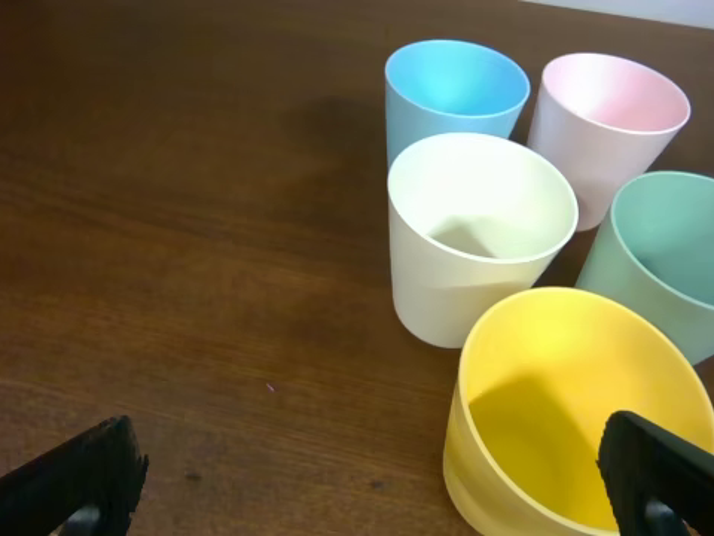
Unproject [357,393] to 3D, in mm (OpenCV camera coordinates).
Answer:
(1, 59, 228)

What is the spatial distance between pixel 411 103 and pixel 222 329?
14.7 cm

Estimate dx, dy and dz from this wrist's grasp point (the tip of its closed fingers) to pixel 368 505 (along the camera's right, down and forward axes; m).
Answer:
(0.002, 0.064, 0.102)

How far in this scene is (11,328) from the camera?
24.6 centimetres

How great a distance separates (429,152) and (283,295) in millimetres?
109

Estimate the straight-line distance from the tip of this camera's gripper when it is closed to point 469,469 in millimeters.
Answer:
65

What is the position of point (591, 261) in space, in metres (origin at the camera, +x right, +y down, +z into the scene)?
(0.102, -0.003, 0.204)

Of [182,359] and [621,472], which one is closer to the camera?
[621,472]

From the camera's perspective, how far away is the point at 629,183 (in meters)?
0.195

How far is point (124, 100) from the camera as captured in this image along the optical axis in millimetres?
376

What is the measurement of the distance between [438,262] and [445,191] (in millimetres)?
64

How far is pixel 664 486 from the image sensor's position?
2.91 inches

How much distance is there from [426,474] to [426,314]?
6.8 cm

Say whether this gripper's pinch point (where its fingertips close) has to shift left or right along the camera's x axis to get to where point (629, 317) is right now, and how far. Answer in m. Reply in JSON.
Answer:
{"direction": "right", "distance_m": 0.089}

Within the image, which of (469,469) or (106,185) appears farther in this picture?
(106,185)

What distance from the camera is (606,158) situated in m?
0.239

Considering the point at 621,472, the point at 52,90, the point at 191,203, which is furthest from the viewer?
the point at 52,90

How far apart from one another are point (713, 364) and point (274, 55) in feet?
1.301

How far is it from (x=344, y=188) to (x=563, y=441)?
19.8 centimetres

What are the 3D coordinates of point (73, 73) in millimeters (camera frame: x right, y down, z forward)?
(-229, -157, 397)

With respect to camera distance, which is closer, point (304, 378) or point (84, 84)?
point (304, 378)

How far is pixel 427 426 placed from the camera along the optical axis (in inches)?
8.61

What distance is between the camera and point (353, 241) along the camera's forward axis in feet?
0.949

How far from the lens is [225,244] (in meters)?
0.286

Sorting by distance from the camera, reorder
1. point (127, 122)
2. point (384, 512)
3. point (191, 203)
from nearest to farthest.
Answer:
1. point (384, 512)
2. point (191, 203)
3. point (127, 122)

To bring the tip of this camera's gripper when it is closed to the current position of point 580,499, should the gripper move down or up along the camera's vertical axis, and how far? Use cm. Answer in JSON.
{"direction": "down", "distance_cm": 5.7}

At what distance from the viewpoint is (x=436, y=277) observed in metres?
0.188
